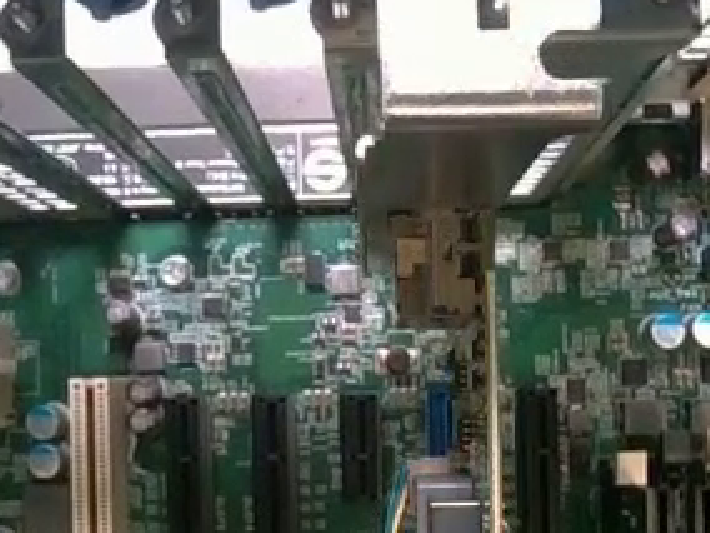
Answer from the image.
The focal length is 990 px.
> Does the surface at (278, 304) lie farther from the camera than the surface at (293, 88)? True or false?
true
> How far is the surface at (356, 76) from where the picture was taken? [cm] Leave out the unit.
14.2
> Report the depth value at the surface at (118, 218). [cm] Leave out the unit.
24.1
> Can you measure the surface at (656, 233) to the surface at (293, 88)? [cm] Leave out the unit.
11.6
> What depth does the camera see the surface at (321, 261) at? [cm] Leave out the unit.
23.6
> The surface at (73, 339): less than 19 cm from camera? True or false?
false
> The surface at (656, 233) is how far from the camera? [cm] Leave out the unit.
23.4
